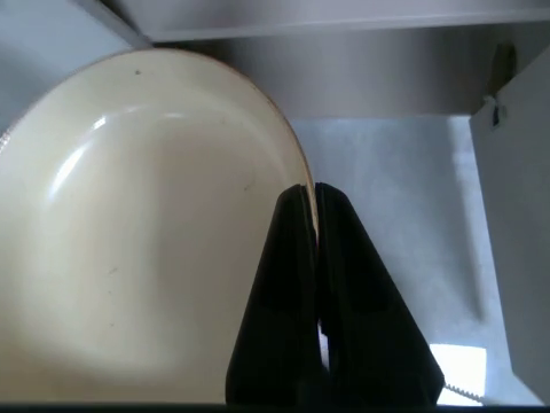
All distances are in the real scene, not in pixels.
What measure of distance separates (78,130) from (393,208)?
0.590 meters

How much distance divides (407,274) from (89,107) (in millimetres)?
622

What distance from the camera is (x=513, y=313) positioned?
488 mm

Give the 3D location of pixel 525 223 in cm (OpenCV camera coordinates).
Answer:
(28.4, 1.9, 41.8)

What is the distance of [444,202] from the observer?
2.129 ft

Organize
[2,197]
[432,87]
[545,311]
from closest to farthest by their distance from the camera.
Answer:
[2,197]
[545,311]
[432,87]

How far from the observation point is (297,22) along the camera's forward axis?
1.150ft

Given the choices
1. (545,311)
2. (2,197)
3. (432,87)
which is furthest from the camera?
(432,87)

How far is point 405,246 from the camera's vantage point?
2.236 ft

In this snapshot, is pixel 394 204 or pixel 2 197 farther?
pixel 394 204

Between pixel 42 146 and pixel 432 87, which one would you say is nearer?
pixel 42 146

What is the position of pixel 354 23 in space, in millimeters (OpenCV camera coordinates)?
(73, -168, 343)

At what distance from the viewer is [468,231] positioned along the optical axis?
64.9 centimetres

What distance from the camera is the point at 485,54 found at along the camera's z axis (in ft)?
1.785

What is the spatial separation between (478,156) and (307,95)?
0.933 ft

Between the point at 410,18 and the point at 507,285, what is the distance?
373mm

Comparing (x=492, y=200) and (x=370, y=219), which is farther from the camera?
(x=370, y=219)

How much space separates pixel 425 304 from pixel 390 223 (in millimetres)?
159

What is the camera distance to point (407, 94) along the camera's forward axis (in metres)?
0.589

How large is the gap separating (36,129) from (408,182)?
1.955ft

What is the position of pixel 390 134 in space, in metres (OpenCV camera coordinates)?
(0.199, -0.123, 0.644)

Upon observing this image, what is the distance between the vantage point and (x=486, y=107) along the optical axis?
1.662ft

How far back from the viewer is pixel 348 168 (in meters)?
0.704
